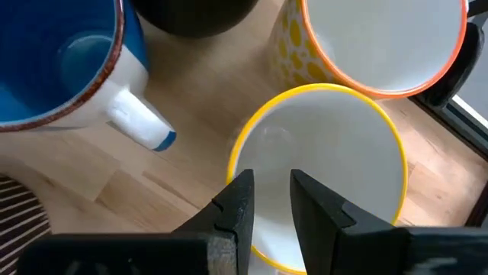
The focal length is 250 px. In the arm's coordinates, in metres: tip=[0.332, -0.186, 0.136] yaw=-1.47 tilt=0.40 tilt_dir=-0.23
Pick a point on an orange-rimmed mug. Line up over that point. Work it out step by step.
Orange-rimmed mug: at (381, 46)
Going straight down, the gripper lands at: (239, 159)
Offset right in the picture: about 0.068 m
Offset up in the picture: about 0.072 m
Picture right, in the arm's axes = (cos(yaw), sin(yaw)) = (cos(-1.47), sin(-1.47)) = (0.101, -0.995)
Picture up, in the arm's axes = (-sin(yaw), cos(yaw)) = (0.995, 0.101)
Move = offset right * picture right + offset up * picture up = 0.068 * (0.101, -0.995) + 0.072 * (0.995, 0.101) = (0.079, -0.060) m
Target = tip + move = (0.332, -0.186) + (0.079, -0.060) = (0.411, -0.246) m
Distance to move = sqrt(0.079^2 + (-0.060)^2) = 0.099 m
Lined up to begin with (within 0.02 m)? 0.099 >= 0.02, so no
